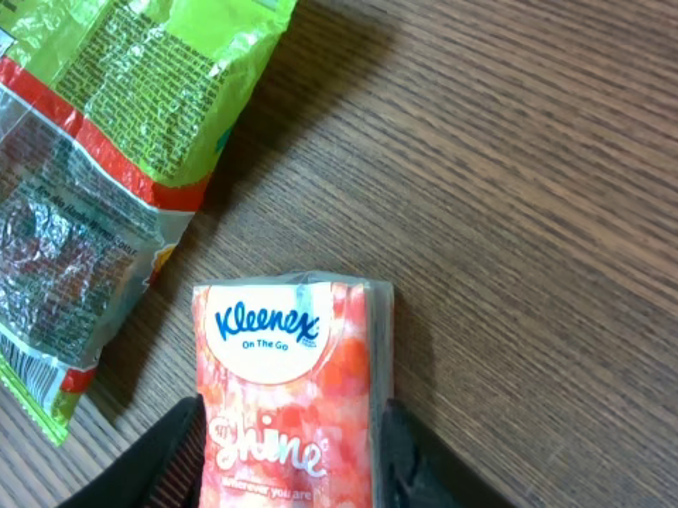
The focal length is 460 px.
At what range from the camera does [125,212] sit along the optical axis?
0.466ft

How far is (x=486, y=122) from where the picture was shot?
131 mm

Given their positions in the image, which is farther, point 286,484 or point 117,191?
point 117,191

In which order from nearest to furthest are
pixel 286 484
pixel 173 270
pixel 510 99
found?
pixel 286 484 → pixel 510 99 → pixel 173 270

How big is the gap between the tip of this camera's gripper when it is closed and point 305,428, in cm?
1.7

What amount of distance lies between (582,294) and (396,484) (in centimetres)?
7.2

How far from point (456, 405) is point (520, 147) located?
2.85 inches

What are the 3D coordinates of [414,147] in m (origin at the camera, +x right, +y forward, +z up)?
(0.022, 0.137, 0.031)

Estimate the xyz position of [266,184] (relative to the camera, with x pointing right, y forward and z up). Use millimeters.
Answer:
(-24, 149, 23)

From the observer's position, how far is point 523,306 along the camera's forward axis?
12.6 cm

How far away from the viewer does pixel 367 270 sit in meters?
0.138

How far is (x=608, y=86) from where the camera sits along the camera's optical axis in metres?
0.124

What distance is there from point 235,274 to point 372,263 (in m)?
0.046

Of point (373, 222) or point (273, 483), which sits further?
point (373, 222)

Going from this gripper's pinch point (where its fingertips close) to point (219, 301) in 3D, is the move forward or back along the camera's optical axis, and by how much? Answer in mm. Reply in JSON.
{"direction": "forward", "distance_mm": 25}

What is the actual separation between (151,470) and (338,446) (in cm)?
5.5

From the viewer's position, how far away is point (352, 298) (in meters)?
0.111

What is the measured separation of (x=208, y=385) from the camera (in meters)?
0.119

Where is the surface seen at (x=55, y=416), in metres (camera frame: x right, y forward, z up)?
(-0.096, 0.145, -0.055)

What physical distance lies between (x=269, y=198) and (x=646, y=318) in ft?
0.352

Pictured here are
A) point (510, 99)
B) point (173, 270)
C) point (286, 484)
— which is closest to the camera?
point (286, 484)

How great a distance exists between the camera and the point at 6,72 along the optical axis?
0.142 m

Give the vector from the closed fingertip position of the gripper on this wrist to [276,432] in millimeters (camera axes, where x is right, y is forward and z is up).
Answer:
(-5, 16, -9)

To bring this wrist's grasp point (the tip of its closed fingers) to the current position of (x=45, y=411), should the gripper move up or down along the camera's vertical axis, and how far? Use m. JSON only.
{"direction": "down", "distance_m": 0.019}

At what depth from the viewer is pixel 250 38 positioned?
124 millimetres

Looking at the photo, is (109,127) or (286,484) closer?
(286,484)

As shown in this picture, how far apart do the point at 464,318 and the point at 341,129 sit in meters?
0.067
